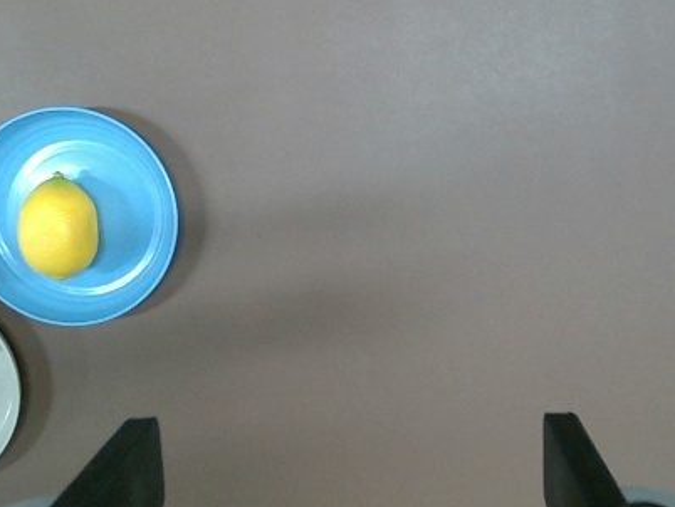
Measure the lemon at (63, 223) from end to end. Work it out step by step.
Real span: about 7.7 cm
Edges: (31, 268), (86, 192)
Apparent span = sqrt((86 - 31)^2 + (268 - 192)^2) = 94 px
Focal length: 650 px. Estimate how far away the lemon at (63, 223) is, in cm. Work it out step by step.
Distance = focal length * real span / apparent span = 650 * 7.7 / 94 = 53.2 cm
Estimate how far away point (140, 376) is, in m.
0.618
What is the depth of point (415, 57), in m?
0.587
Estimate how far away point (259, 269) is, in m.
0.607
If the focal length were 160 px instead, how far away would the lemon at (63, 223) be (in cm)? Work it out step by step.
Distance = focal length * real span / apparent span = 160 * 7.7 / 94 = 13.1 cm
